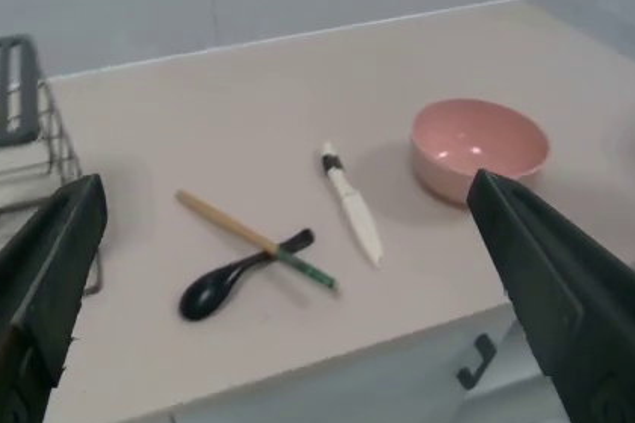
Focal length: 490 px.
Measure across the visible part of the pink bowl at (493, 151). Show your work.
Physical span ≈ 14.8 cm
Opposite edges: (413, 151), (548, 151)
Span in the image = 548 - 413 = 135 px
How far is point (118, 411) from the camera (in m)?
0.40
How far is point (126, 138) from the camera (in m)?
0.67
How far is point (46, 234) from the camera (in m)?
0.10
